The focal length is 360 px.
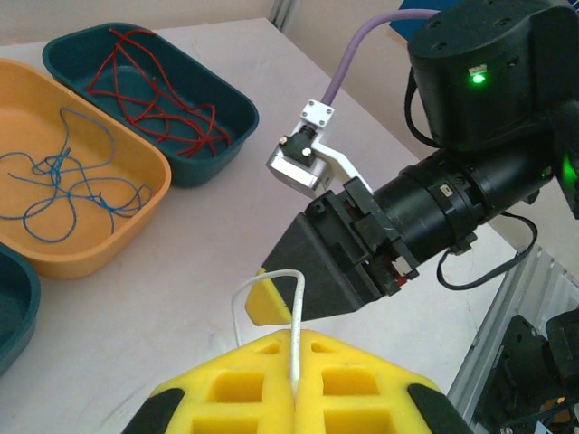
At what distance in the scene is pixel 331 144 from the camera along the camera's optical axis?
0.61 metres

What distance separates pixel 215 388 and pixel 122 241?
0.32 meters

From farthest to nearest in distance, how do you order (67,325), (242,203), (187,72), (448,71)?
(187,72) → (242,203) → (67,325) → (448,71)

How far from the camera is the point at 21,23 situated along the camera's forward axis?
1.550ft

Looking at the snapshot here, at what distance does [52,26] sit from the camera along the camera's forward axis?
50.1 cm

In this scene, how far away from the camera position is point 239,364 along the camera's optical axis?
0.239ft

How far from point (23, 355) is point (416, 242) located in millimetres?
322

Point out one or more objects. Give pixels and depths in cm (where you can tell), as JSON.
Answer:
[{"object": "orange bin", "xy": [109, 245], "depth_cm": 30.6}, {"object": "white cable", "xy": [298, 299]}]

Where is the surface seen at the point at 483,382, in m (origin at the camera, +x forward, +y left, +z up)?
(0.443, -0.243, -0.209)

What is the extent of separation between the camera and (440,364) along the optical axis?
0.44 metres

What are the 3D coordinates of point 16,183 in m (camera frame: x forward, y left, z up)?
(0.365, 0.284, 0.035)

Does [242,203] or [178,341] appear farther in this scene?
[242,203]

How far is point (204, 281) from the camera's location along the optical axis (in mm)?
387

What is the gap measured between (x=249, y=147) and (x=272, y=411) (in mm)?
495

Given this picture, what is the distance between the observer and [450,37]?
0.17 meters

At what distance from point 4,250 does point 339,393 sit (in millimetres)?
305

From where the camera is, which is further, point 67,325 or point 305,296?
point 67,325

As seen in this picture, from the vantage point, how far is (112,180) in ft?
1.34
